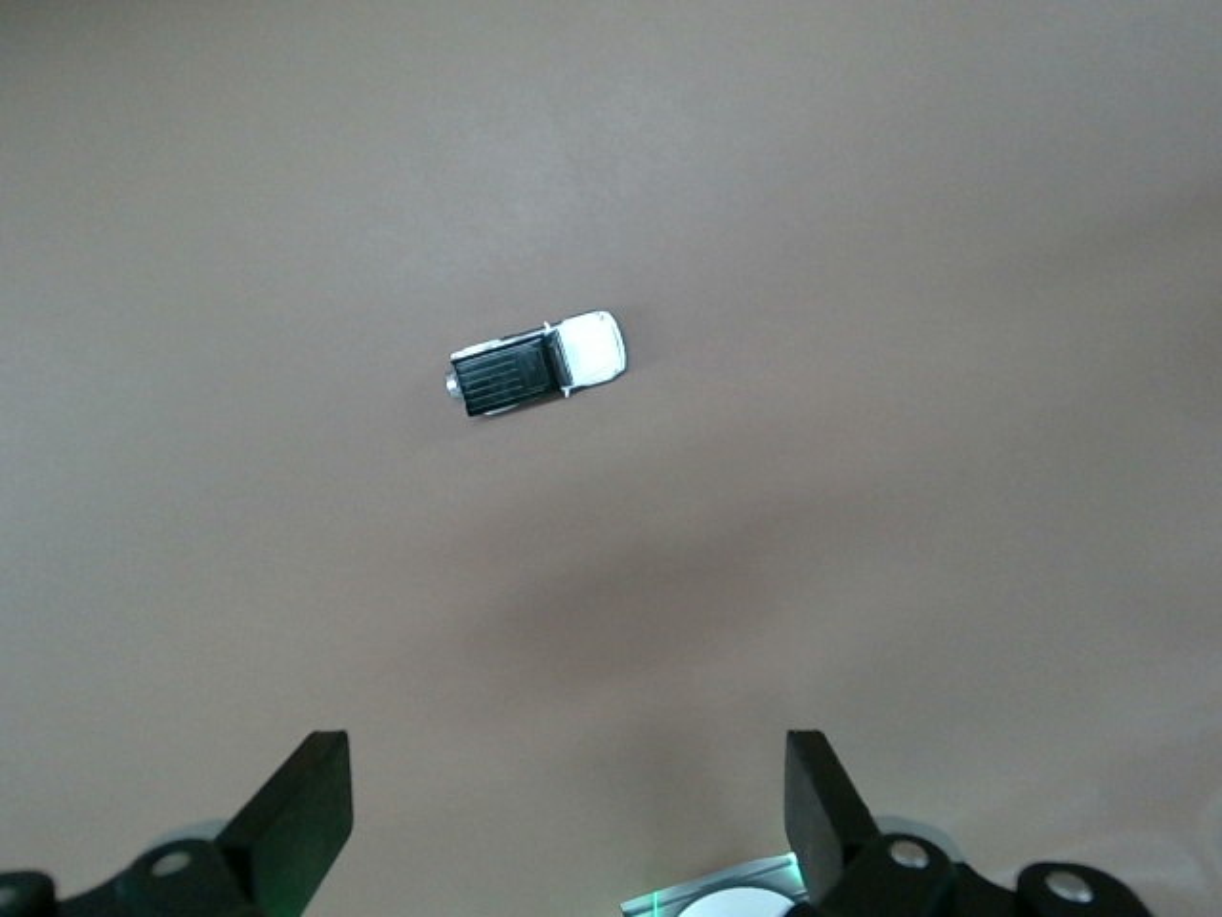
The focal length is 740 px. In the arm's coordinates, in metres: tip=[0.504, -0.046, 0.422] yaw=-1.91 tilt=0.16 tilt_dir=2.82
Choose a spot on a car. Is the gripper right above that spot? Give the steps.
Car: at (503, 373)
Where the gripper would land: (601, 414)
Offset right in the picture ≈ -0.070 m
Offset up in the picture ≈ 0.037 m
Picture right, in the arm's axes = (cos(yaw), sin(yaw)) = (cos(-1.91), sin(-1.91)) = (-0.333, -0.943)
Picture up, in the arm's axes = (-sin(yaw), cos(yaw)) = (0.943, -0.333)
Move = offset right × picture right + offset up × picture up = -0.070 × (-0.333, -0.943) + 0.037 × (0.943, -0.333) = (0.058, 0.054) m
Target = tip + move = (0.504, -0.046) + (0.058, 0.054) = (0.562, 0.008) m
Length of the move = √(0.058² + 0.054²) = 0.079 m
Lined up (within 0.02 m)? 0.079 ≥ 0.02, so no
